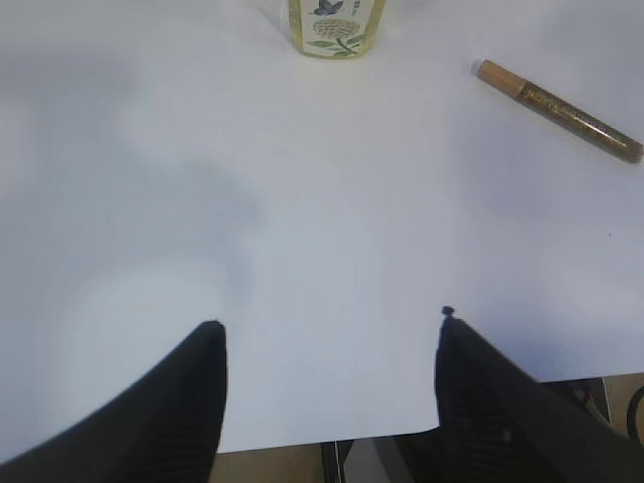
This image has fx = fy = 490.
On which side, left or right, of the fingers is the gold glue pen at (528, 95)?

right

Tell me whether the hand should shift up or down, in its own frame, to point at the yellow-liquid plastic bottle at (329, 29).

up

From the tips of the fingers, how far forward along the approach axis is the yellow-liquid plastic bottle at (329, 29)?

9.1 in

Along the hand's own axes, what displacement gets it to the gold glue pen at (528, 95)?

right 5.5 in, up 1.3 in, forward 10.1 in

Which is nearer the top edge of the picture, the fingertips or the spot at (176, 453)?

the fingertips

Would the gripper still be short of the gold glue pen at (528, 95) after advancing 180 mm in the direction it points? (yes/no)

yes

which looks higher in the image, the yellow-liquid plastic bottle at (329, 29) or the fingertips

the yellow-liquid plastic bottle at (329, 29)

